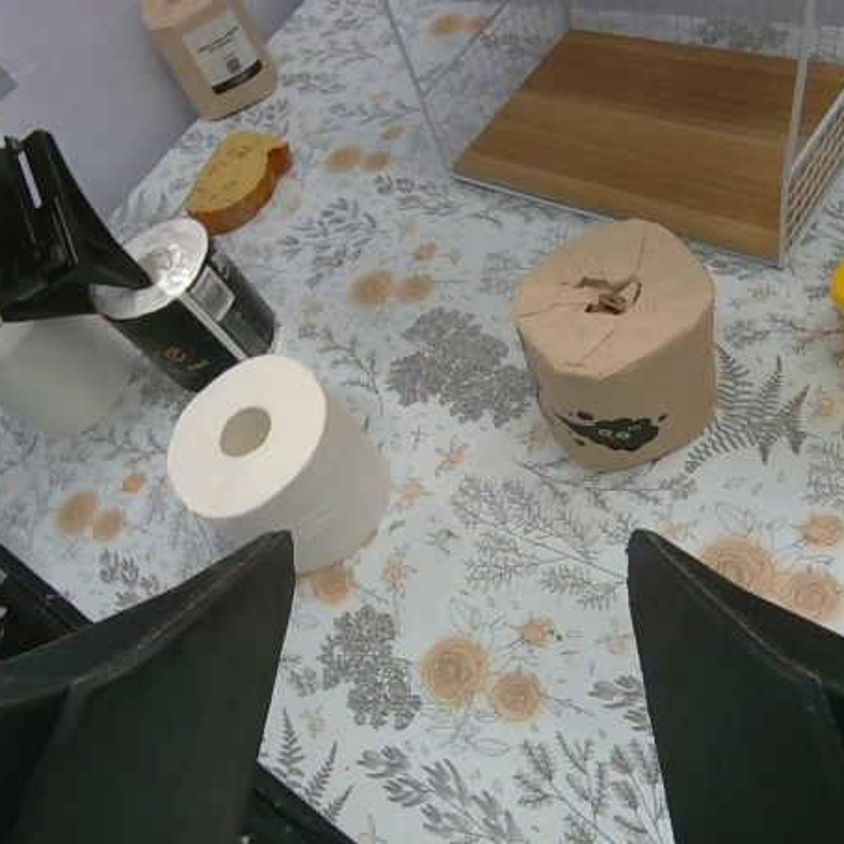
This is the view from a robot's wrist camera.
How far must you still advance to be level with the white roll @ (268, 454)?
19.1 centimetres
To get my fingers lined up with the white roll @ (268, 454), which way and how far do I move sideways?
left 11.4 centimetres
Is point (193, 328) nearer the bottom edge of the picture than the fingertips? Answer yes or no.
no
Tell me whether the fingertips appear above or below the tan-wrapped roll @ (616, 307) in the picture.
below
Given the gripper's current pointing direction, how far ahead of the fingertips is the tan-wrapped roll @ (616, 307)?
23.1 centimetres
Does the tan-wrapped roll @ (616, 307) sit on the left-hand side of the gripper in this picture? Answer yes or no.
no
